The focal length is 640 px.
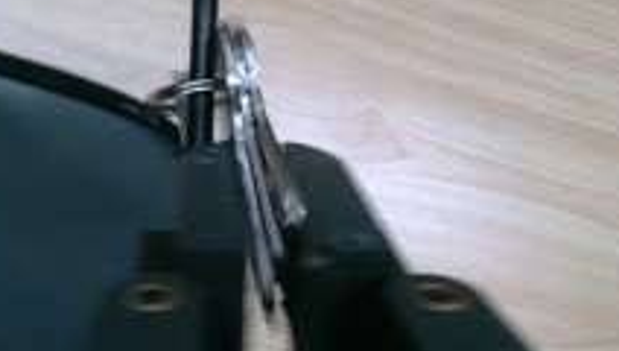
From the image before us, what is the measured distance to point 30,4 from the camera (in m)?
0.28

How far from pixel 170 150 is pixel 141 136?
0.60 inches

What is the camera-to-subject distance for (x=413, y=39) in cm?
33.2

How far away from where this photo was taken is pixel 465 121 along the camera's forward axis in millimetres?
335

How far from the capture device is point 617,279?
34.9 cm

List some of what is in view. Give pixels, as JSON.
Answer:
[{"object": "outermost peg", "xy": [205, 33]}]

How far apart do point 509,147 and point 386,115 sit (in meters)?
0.07

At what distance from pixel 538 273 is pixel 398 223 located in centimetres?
7.6

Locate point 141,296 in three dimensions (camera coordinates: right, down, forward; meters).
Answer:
(-0.020, 0.014, 0.074)

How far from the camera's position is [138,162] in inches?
11.32

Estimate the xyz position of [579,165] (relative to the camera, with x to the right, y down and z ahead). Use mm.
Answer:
(135, -5, 349)

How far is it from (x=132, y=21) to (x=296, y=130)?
0.310 ft

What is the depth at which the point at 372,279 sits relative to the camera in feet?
0.27

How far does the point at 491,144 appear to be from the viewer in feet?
1.11

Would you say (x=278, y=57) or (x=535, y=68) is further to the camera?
(x=535, y=68)

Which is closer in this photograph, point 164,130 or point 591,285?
point 164,130

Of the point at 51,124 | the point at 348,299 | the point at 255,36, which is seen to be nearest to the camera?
the point at 348,299

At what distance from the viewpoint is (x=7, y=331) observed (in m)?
0.27
